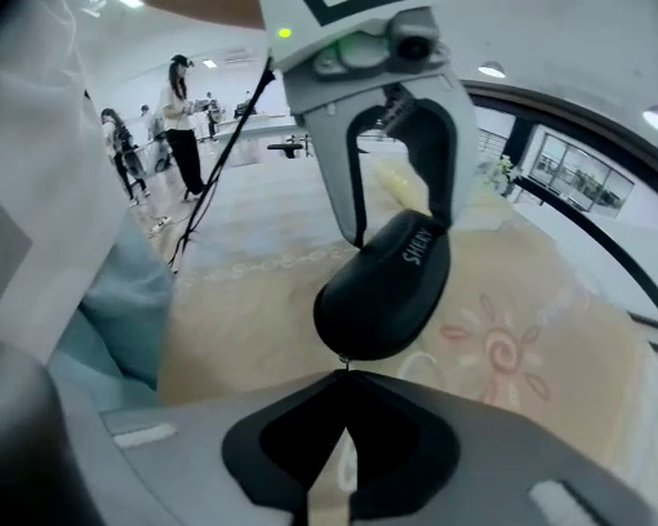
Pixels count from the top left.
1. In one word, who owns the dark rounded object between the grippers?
Unknown
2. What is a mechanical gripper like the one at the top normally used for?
Grasping and moving objects
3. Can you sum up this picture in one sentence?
Seen from a gripper-mounted camera, another robotic gripper holds a dark rounded object above a tabletop with a flower-like pattern, while people stand in a bright room behind.
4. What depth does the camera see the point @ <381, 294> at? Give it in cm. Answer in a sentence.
It's about 11.4 centimeters away.
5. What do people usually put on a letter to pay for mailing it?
A postage stamp
